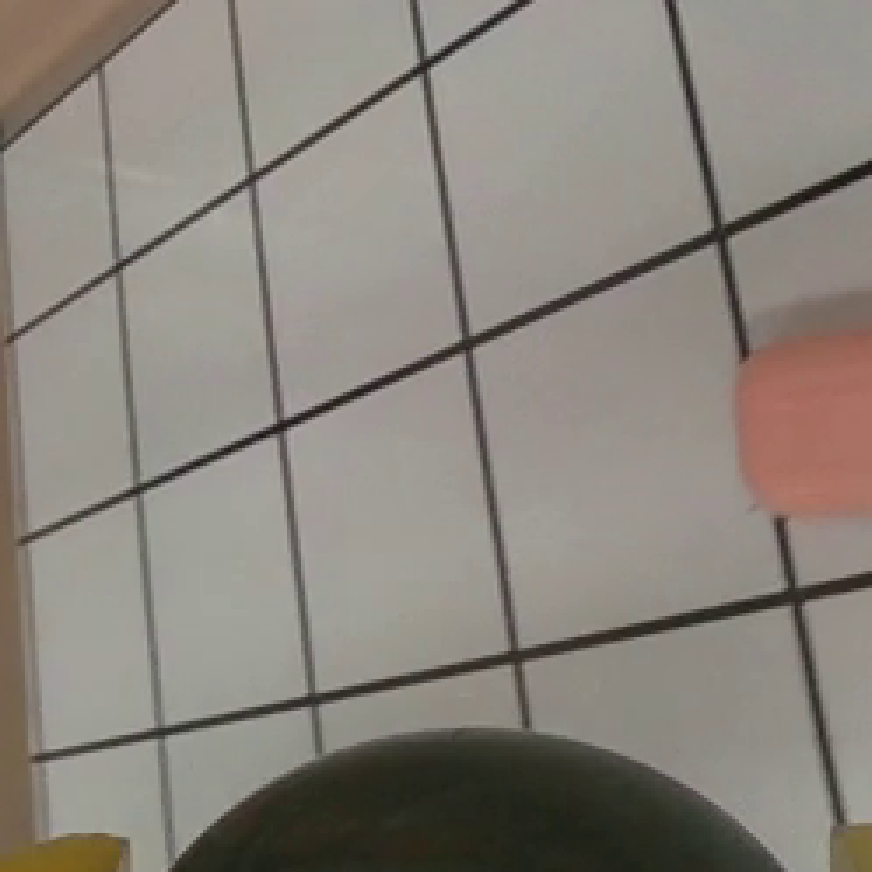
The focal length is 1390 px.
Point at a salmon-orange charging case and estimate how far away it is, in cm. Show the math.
Location: (856, 421)
Edge pixels: (857, 334), (857, 513)
Size in the image = 513 − 334 = 179 px
True size ≈ 4.2 cm
Distance from the camera = focal length × true size ÷ size in the image = 1390 × 4.2 ÷ 179 = 32.6 cm
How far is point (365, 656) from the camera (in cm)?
47.0
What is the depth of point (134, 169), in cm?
60.4
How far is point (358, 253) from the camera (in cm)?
48.9
